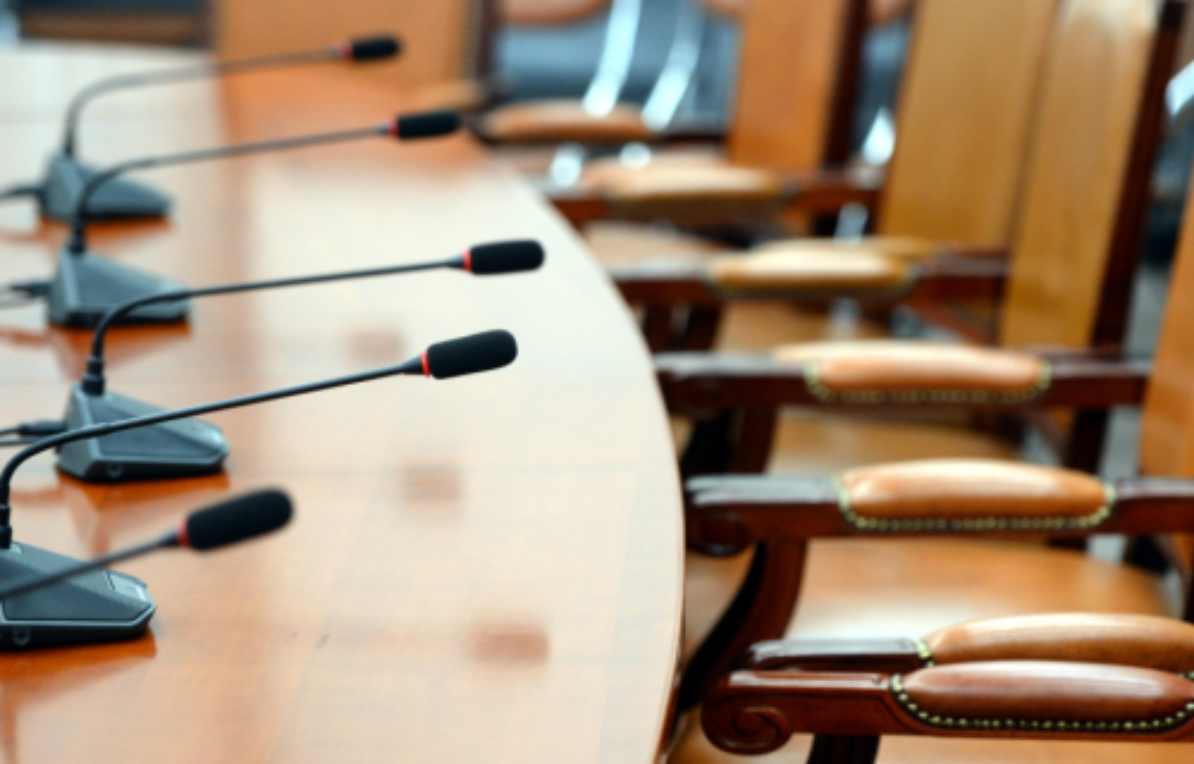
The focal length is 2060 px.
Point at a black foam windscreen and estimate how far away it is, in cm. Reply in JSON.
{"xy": [237, 519], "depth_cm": 119.5}
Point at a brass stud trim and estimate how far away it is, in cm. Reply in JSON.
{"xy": [973, 524], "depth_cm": 171.8}
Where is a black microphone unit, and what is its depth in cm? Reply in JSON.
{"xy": [194, 433], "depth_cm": 158.1}
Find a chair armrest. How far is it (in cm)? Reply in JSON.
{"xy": [894, 380], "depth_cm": 198.8}
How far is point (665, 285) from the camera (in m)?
2.32
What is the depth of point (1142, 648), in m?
1.55
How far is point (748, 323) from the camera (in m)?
2.85
